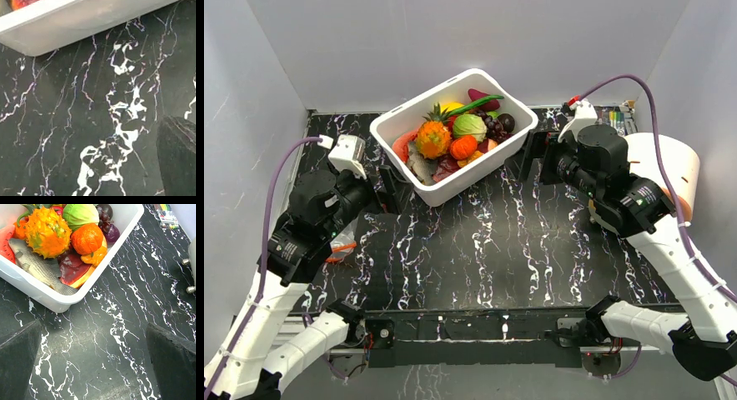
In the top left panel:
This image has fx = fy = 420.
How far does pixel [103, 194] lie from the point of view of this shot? 19.0in
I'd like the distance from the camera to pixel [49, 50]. 20.6in
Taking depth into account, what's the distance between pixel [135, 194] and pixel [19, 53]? 9.4in
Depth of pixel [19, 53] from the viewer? 22.0in
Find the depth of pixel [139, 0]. 17.8in
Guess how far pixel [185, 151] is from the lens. 4.8in
